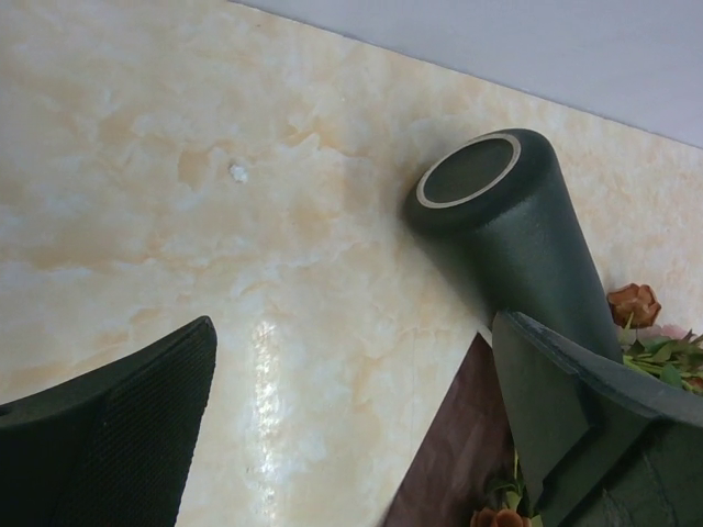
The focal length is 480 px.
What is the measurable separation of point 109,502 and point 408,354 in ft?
0.857

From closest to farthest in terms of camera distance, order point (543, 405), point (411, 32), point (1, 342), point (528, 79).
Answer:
1. point (543, 405)
2. point (1, 342)
3. point (411, 32)
4. point (528, 79)

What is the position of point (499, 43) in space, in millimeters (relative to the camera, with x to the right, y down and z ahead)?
(101, -150, 319)

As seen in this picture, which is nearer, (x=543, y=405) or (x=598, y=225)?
(x=543, y=405)

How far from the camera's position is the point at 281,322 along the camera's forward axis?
273 mm

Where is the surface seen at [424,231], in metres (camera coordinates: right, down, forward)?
(0.043, -0.019, 0.281)

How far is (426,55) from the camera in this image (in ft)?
1.085

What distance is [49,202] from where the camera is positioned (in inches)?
8.13

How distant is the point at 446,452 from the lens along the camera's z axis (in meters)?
0.356

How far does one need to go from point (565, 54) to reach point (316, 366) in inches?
11.10

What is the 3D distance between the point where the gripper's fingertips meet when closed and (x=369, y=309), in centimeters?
16.3

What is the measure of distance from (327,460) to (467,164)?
202 millimetres

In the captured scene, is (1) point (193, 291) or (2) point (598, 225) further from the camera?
(2) point (598, 225)

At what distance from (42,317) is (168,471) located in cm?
13.4

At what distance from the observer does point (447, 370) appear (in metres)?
0.355

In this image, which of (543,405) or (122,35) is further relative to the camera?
(122,35)

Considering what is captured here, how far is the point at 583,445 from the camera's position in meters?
0.091

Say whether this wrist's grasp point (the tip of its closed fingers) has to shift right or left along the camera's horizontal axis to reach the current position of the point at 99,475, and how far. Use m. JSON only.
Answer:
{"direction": "left", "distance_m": 0.046}

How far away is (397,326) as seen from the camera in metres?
0.325

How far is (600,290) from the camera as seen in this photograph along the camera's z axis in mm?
327

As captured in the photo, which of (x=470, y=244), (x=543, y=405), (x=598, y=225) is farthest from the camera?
(x=598, y=225)

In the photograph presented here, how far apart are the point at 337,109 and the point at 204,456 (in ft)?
0.698

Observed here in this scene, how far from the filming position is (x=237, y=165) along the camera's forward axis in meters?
0.257

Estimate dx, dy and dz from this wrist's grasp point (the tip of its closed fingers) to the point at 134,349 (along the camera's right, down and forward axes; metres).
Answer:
(-0.106, 0.022, 0.079)

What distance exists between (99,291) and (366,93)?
0.196 meters

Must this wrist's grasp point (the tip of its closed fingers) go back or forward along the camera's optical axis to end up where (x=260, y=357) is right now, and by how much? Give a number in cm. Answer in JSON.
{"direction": "forward", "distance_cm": 11.7}

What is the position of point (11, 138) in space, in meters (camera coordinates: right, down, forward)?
(-0.142, -0.052, 0.198)
